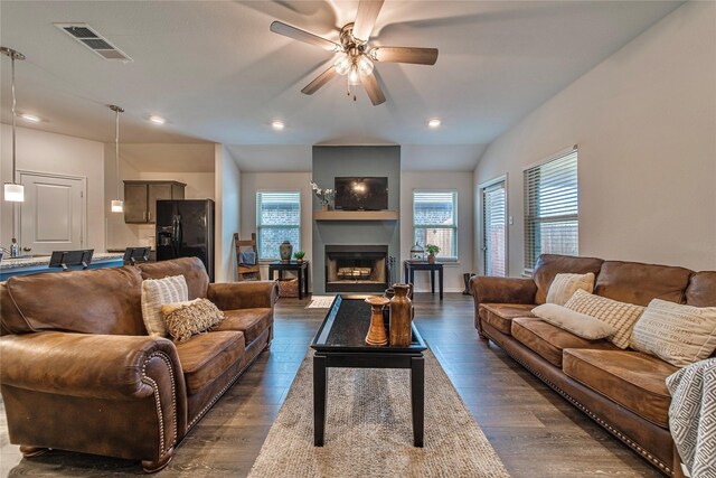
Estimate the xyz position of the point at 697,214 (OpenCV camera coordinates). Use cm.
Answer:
(234, -17, 199)

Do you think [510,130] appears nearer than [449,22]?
No

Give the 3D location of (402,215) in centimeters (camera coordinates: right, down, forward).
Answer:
(89, -47, 585)

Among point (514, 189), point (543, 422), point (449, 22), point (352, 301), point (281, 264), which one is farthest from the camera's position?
point (281, 264)

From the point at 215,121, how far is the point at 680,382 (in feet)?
16.5

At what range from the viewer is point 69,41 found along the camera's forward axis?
7.88 ft

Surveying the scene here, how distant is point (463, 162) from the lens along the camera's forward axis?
5598 mm

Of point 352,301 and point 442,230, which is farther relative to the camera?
point 442,230

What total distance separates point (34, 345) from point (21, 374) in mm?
128

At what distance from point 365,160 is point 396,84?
7.45 ft

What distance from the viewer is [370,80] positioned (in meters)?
2.50

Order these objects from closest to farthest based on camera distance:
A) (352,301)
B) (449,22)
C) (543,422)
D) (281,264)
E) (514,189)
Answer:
(543,422) → (449,22) → (352,301) → (514,189) → (281,264)

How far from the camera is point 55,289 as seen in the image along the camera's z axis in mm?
1615

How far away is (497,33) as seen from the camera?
2314 millimetres

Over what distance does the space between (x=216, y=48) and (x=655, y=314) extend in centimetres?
371

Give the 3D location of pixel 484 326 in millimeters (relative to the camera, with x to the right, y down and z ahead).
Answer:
(1302, 895, 2969)

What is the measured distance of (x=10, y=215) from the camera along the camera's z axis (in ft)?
14.0

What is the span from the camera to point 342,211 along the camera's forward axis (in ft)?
17.5

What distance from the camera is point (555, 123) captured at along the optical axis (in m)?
3.39

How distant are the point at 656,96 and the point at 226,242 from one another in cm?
569

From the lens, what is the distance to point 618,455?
1.51 meters

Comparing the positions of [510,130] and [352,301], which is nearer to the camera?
[352,301]

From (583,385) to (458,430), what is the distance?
30.9 inches
